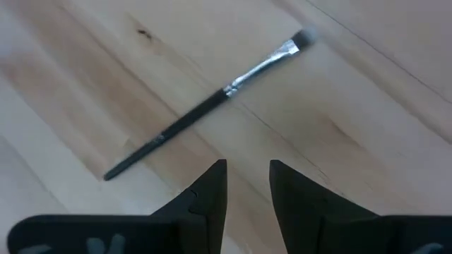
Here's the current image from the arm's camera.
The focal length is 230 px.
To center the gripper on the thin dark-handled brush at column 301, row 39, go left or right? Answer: Right.
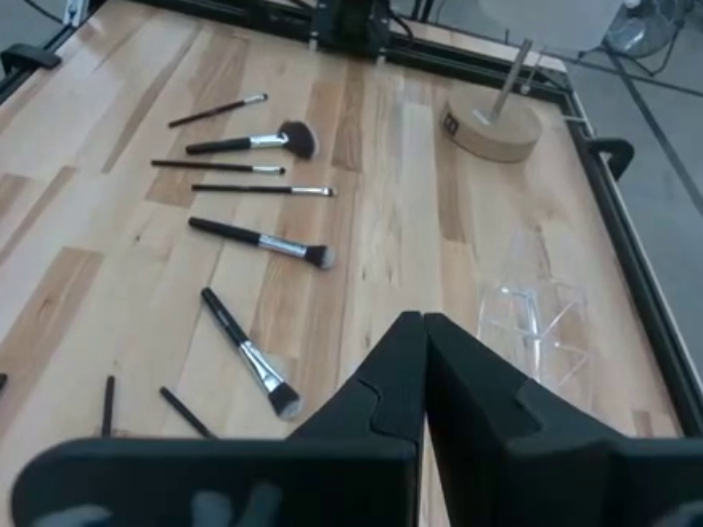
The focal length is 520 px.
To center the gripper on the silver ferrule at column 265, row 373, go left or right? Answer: Left.
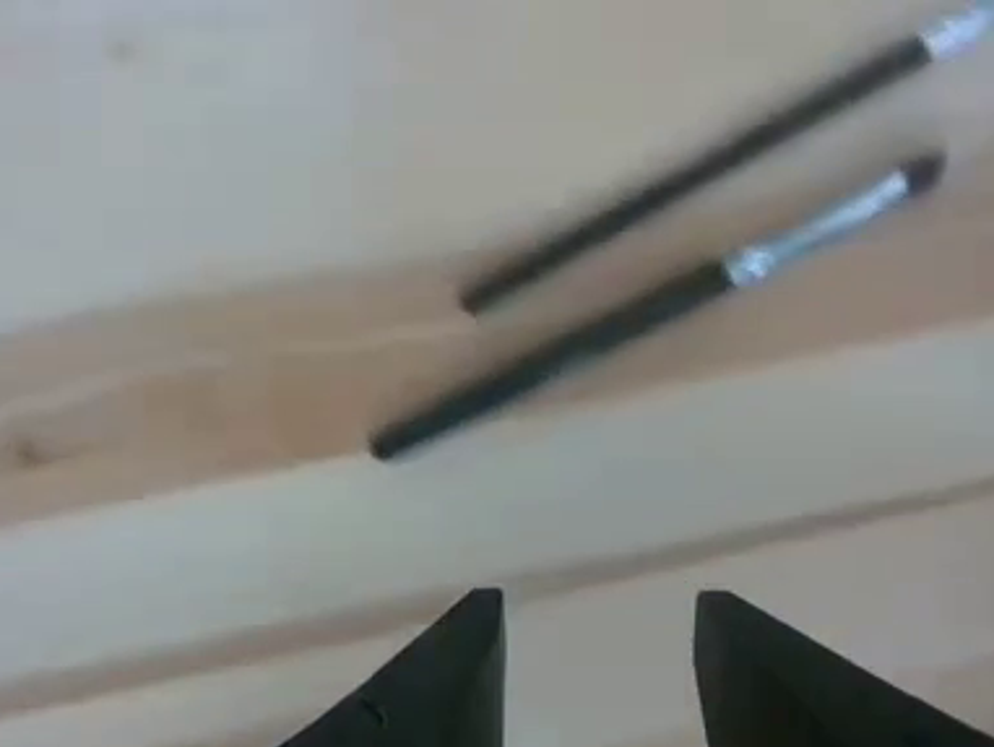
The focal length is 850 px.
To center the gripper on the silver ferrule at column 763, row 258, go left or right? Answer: Right.
